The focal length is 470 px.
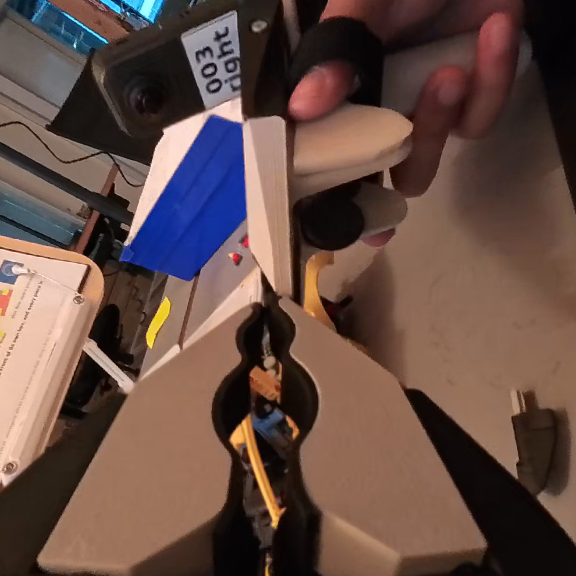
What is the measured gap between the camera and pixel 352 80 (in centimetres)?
17.7

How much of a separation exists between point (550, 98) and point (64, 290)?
492 mm

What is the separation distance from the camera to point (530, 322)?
194 mm

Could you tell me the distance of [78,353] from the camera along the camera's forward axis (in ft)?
1.634

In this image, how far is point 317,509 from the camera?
0.222 ft

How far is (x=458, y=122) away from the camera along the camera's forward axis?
0.212 meters

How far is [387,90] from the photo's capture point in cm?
20.6

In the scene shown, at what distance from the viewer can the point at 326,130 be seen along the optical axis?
177 millimetres

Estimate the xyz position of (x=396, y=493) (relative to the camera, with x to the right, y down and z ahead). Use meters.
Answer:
(0.017, 0.033, 0.071)

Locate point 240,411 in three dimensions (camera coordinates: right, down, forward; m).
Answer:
(-0.011, 0.028, 0.100)

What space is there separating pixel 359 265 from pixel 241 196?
28.1cm

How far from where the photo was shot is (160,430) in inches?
3.25

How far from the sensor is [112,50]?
0.780 ft

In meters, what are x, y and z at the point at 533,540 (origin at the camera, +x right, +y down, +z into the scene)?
(0.035, 0.037, 0.065)
